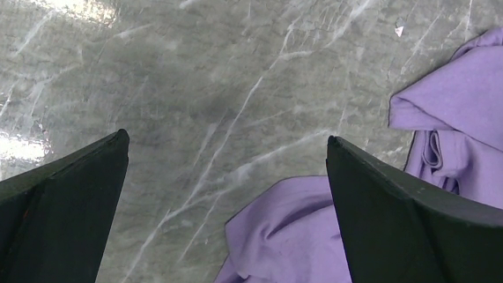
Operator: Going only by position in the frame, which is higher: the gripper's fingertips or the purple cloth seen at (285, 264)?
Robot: The gripper's fingertips.
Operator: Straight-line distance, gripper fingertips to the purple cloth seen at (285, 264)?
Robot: 0.173m.
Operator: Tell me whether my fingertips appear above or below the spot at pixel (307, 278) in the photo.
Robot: Above.
